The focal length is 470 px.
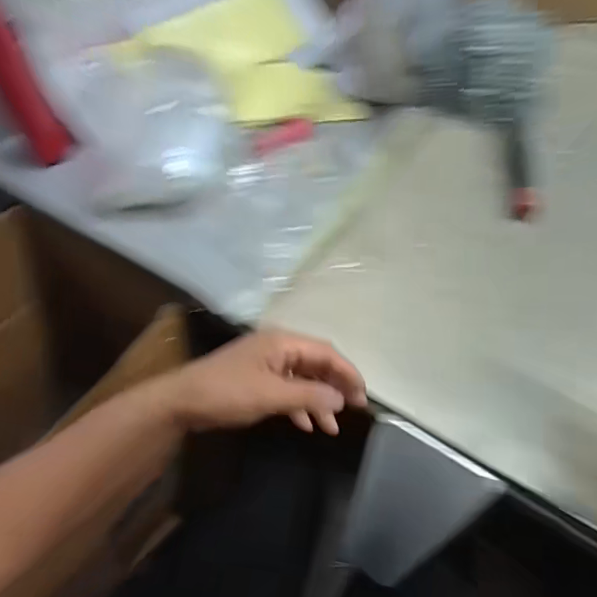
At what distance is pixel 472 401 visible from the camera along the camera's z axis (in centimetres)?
46.6

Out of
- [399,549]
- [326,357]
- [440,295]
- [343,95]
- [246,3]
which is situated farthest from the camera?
[246,3]

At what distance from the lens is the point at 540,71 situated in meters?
0.645

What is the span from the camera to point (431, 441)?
448 millimetres

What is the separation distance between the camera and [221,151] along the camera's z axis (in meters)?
0.624

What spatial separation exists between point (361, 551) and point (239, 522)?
12.84 inches

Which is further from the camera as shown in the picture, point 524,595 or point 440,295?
point 524,595

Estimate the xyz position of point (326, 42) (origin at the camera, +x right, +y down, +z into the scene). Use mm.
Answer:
(44, -403, 804)

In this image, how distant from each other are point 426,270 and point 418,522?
26.7cm

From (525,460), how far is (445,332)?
5.70 inches

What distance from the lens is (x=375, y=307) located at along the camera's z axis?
50.8 centimetres

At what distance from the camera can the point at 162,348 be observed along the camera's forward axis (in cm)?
56.3

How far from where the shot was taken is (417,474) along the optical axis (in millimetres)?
452

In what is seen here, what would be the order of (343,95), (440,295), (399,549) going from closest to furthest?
1. (399,549)
2. (440,295)
3. (343,95)

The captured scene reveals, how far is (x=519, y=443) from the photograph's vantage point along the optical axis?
442 millimetres

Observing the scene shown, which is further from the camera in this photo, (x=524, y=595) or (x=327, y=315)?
(x=524, y=595)

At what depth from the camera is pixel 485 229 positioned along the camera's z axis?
577 millimetres

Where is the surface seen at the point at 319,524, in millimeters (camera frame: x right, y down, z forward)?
(27, 289, 568)

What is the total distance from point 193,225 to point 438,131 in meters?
0.373

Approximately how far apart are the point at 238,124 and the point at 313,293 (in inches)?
11.43

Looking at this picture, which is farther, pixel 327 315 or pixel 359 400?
pixel 327 315

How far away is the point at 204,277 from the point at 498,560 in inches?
26.59

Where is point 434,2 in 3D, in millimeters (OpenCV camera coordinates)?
(170, -367, 642)
